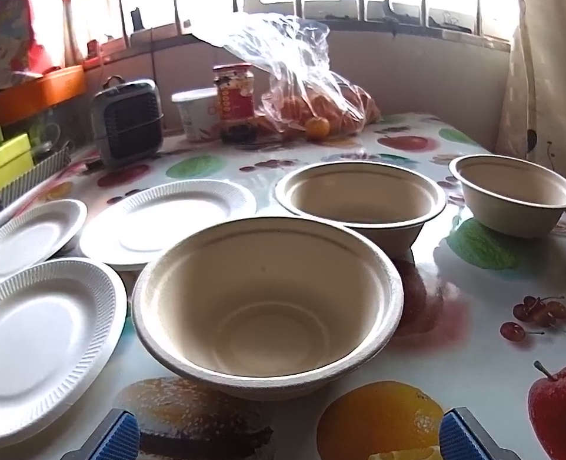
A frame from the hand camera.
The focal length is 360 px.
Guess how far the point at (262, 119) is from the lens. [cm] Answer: 61.4cm
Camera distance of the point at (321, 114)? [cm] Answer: 57.4cm
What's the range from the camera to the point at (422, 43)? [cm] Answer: 71.7cm
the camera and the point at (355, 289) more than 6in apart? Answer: yes
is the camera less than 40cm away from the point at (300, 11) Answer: no
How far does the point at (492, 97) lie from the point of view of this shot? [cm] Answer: 74.4cm
